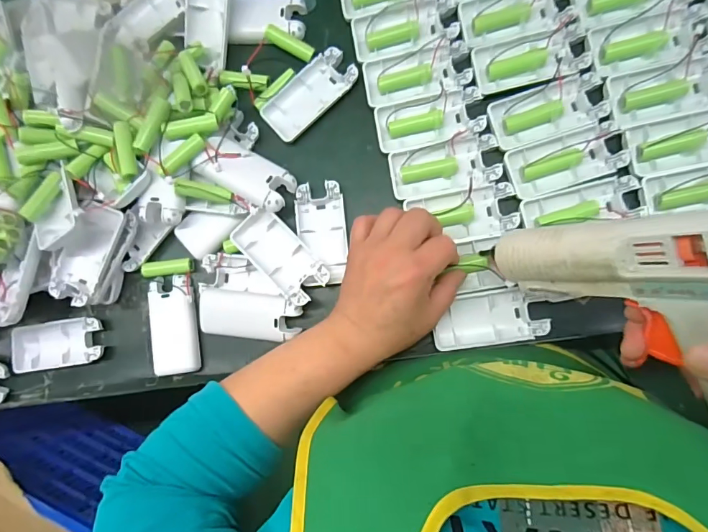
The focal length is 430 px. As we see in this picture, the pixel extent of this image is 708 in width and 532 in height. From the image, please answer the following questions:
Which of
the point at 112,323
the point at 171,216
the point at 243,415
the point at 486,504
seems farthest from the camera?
the point at 112,323

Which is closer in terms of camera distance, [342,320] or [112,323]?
[342,320]

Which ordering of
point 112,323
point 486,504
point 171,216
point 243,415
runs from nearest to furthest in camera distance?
point 486,504, point 243,415, point 171,216, point 112,323

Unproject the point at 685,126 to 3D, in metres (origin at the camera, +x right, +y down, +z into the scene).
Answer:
(0.278, -0.117, 0.382)

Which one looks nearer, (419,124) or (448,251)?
(448,251)

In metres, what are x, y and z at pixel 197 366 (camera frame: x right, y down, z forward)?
(-0.151, 0.096, 0.399)

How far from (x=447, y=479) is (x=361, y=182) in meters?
0.27

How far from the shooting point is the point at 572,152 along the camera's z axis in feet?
1.25

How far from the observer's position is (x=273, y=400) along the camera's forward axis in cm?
32.1

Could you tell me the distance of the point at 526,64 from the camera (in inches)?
15.42

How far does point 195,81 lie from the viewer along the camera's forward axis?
15.17 inches

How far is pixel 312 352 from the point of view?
0.33m

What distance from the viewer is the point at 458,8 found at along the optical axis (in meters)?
0.40

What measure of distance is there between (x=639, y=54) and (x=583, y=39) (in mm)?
48

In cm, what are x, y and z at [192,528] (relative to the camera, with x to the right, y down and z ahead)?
(-10.6, 17.3, 27.2)

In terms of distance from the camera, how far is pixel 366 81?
40.3 centimetres

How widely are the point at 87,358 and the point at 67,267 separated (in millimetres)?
91

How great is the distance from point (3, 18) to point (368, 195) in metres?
0.43

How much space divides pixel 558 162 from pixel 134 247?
40.3 centimetres

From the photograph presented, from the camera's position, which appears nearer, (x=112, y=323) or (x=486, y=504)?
(x=486, y=504)

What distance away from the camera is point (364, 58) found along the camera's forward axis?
409 millimetres

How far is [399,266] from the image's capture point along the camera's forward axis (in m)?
0.32

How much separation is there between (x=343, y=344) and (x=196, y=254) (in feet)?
0.57
